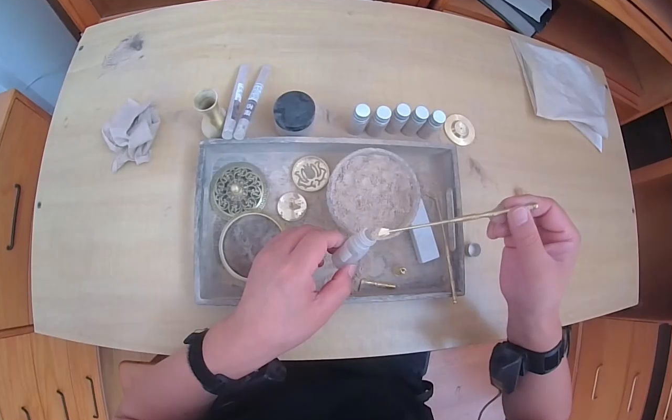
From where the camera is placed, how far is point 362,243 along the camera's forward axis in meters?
0.288

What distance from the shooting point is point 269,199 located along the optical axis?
370 millimetres

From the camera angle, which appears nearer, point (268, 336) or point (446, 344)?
point (268, 336)

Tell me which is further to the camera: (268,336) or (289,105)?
(289,105)

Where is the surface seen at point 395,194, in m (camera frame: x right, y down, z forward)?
(0.063, -0.016, 0.338)

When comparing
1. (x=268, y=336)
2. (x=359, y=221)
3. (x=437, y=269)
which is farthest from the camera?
(x=437, y=269)

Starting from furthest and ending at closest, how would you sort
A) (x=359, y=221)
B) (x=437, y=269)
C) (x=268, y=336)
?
(x=437, y=269)
(x=359, y=221)
(x=268, y=336)

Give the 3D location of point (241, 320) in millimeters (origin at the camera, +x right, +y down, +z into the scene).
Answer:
(-83, 95, 262)

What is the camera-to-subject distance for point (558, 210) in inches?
8.85

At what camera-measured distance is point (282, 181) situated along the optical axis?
37.6 centimetres

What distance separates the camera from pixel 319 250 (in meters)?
0.274

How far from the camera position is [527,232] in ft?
0.721

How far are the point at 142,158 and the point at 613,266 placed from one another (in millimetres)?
750

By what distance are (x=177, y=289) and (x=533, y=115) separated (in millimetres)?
578

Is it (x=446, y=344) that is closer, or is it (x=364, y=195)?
(x=364, y=195)

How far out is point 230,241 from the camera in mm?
350

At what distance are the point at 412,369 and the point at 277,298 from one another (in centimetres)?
37.9

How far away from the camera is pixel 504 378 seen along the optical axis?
26.3 cm

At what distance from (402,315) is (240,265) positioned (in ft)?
0.664

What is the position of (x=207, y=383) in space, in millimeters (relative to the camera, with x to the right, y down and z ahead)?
(-125, 162, 259)

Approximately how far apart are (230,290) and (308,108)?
225 millimetres

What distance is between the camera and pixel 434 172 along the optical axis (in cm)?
39.5

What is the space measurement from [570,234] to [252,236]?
318mm
